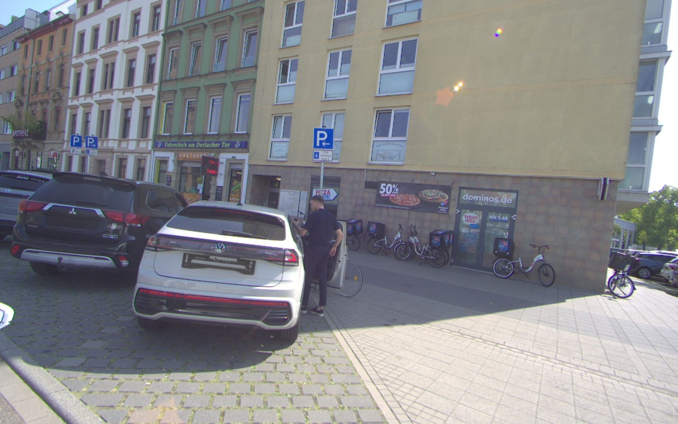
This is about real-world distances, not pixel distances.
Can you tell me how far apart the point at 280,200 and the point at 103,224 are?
39.9 ft

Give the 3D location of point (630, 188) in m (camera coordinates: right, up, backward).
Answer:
(11.31, 1.23, -13.59)

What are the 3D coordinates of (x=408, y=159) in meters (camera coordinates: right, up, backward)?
(2.65, 2.30, -13.53)

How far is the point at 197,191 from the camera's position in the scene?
2224 cm

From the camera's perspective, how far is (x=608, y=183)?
9.79 meters

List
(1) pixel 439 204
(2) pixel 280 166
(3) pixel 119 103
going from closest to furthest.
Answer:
(1) pixel 439 204, (2) pixel 280 166, (3) pixel 119 103

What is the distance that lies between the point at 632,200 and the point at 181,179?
23.0 meters

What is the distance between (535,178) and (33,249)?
1254cm

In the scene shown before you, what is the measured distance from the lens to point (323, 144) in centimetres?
709

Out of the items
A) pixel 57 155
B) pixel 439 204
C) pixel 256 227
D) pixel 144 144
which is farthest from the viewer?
pixel 57 155

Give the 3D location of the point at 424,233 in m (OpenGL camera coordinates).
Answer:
(3.16, -0.44, -13.18)

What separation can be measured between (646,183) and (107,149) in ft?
104

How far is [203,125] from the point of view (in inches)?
807

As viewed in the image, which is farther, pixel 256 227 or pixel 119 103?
pixel 119 103

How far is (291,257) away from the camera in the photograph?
11.7ft

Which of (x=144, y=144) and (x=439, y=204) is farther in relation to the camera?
(x=144, y=144)

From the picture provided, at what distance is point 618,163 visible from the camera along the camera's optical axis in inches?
399

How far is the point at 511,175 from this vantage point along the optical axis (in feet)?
38.2

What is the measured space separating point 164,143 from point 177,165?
1927 mm

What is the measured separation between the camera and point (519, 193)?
11.5 meters

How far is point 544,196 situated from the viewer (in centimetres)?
1118

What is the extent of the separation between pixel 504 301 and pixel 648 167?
10455mm

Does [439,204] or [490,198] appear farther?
[439,204]
